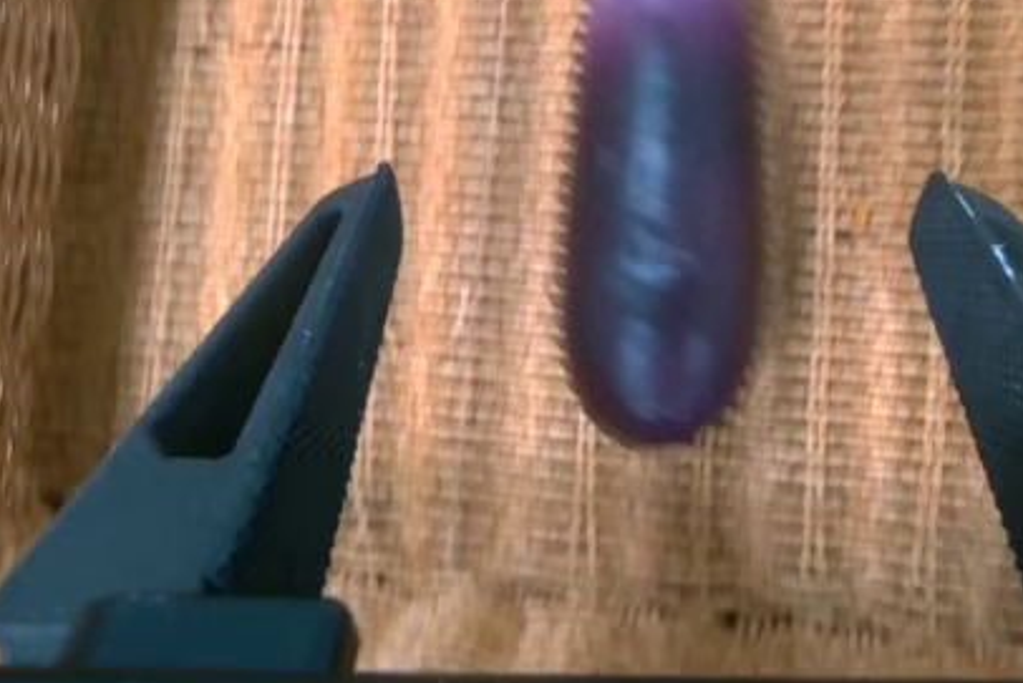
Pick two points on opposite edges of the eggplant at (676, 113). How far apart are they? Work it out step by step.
Actual size ≈ 3.9 cm
Opposite edges: (577, 110), (753, 117)
Size in pixels = √((753 − 577)² + (117 − 110)²) = 176 px
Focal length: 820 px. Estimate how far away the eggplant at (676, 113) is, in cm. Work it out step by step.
Distance from the camera = focal length × actual size / size in pixels = 820 × 3.9 / 176 = 18.2 cm
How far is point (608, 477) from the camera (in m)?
0.203
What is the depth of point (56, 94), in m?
0.210
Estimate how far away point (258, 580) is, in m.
0.074
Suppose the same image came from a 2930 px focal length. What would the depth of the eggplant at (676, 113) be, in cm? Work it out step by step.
Distance from the camera = focal length × actual size / size in pixels = 2930 × 3.9 / 176 = 64.9 cm
